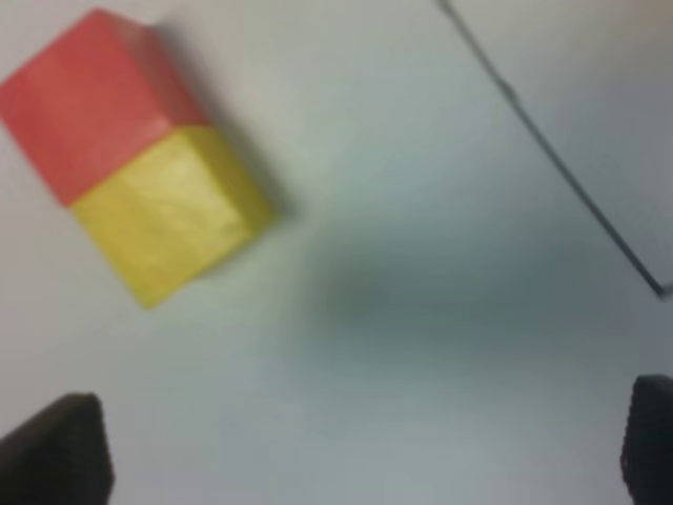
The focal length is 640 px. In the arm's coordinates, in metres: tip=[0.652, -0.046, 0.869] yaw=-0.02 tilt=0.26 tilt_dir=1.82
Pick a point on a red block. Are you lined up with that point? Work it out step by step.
Red block: pixel (103, 94)
Where the gripper would land: (357, 301)
Gap right in the picture ≈ -0.067 m
Gap up in the picture ≈ 0.063 m
Picture right, in the arm's axes = (cos(yaw), sin(yaw)) = (cos(-0.02), sin(-0.02)) = (1.000, -0.020)
Picture up, in the arm's axes = (-sin(yaw), cos(yaw)) = (0.020, 1.000)
Move = gap right × picture right + gap up × picture up = -0.067 × (1.000, -0.020) + 0.063 × (0.020, 1.000) = (-0.066, 0.064) m
Goal = tip + move = (0.652, -0.046) + (-0.066, 0.064) = (0.586, 0.018) m
Length of the move = √((-0.066)² + 0.064²) = 0.092 m
Lined up (within 0.02 m)? 0.092 ≥ 0.02, so no
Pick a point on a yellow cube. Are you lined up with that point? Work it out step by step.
Yellow cube: pixel (183, 204)
Where the gripper would land: (357, 301)
Gap right in the picture ≈ -0.048 m
Gap up in the picture ≈ 0.034 m
Picture right, in the arm's axes = (cos(yaw), sin(yaw)) = (cos(-0.02), sin(-0.02)) = (1.000, -0.020)
Picture up, in the arm's axes = (-sin(yaw), cos(yaw)) = (0.020, 1.000)
Move = gap right × picture right + gap up × picture up = -0.048 × (1.000, -0.020) + 0.034 × (0.020, 1.000) = (-0.047, 0.035) m
Goal = tip + move = (0.652, -0.046) + (-0.047, 0.035) = (0.605, -0.011) m
Length of the move = √((-0.047)² + 0.035²) = 0.059 m
Lined up (within 0.02 m)? 0.059 ≥ 0.02, so no
